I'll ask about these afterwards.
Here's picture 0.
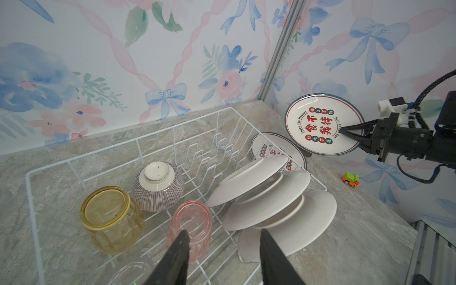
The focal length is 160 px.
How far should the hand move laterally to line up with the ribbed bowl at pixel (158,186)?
left 129 mm

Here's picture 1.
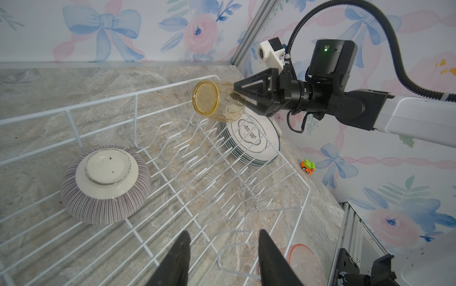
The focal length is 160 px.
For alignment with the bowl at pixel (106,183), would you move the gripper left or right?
left

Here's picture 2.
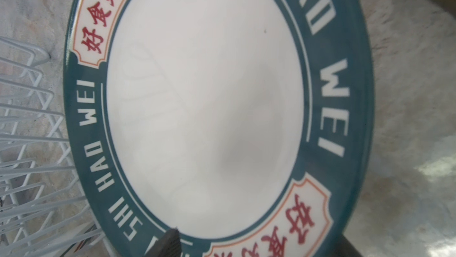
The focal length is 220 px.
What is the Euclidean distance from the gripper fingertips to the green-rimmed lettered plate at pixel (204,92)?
77 mm

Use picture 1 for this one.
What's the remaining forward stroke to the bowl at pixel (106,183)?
97 mm

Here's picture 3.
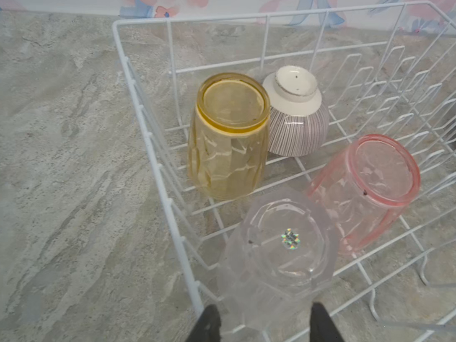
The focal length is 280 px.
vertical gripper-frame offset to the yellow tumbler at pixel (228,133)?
up 5 mm

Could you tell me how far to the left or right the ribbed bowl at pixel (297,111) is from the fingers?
right 39 mm

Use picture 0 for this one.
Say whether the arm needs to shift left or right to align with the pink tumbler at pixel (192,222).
left

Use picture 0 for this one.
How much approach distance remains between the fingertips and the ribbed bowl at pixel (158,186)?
194 mm

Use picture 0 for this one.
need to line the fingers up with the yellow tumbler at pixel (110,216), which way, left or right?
left

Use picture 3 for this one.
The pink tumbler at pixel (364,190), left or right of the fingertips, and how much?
right 78 mm

